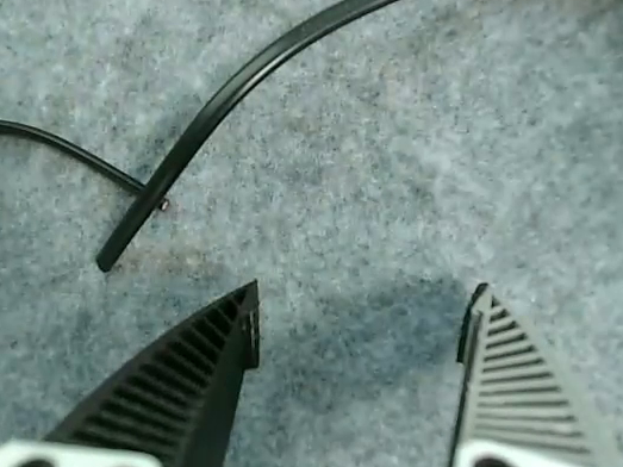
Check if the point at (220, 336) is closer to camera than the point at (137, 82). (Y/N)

Y

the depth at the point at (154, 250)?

Roughly 137 mm

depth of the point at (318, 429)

Roughly 131 mm

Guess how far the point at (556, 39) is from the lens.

Roughly 128 mm

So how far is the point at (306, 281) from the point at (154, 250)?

Roughly 40 mm

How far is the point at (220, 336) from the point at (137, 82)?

Roughly 73 mm

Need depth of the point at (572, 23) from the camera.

Roughly 127 mm

